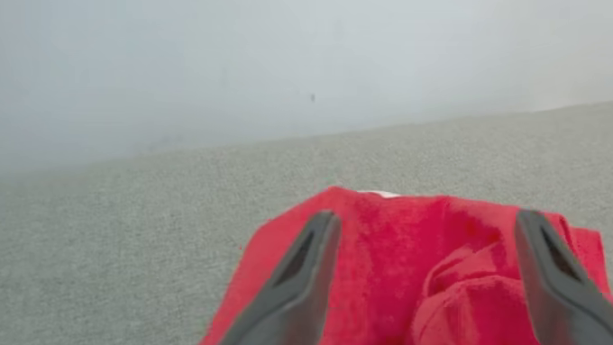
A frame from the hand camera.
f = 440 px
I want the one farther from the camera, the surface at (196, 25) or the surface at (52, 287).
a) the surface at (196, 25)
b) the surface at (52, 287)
a)
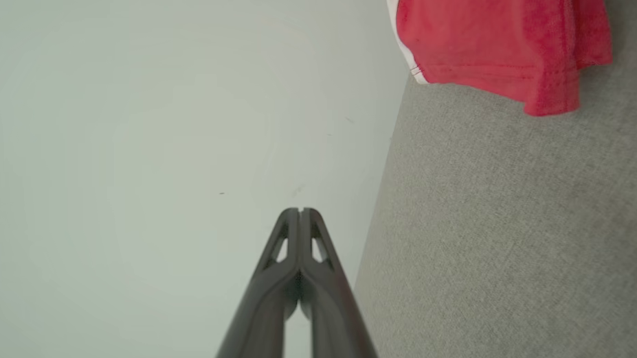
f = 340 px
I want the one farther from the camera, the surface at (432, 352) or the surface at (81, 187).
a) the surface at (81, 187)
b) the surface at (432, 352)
a)
